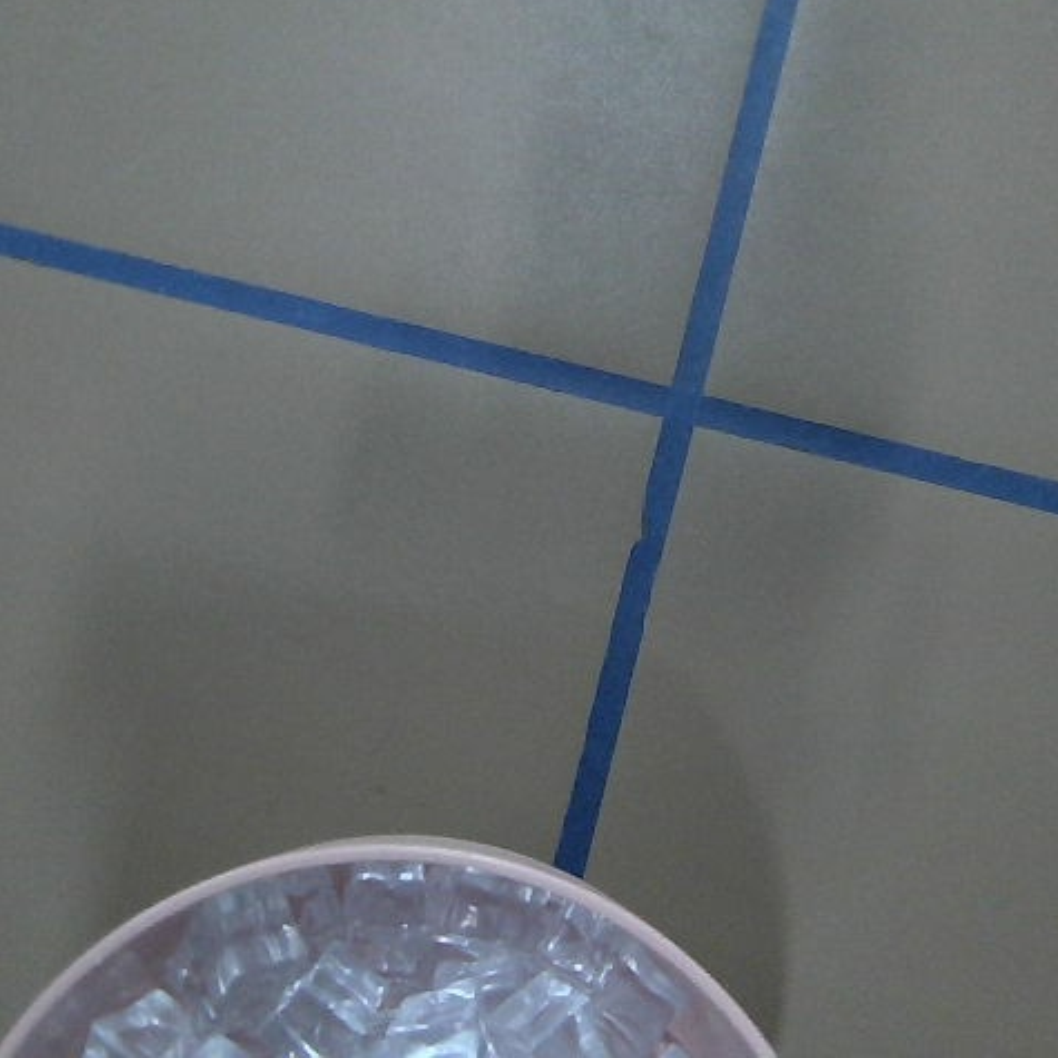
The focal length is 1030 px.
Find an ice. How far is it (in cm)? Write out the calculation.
Pixel: (152, 1025)
Opposite edges: (94, 1023), (190, 1023)
Apparent size = 190 - 94 = 96 px
Actual size ≈ 2.4 cm
Distance = focal length × actual size / apparent size = 1030 × 2.4 / 96 = 25.8 cm
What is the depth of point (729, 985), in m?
0.316
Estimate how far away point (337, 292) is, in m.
0.325
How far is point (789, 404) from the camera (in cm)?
32.3
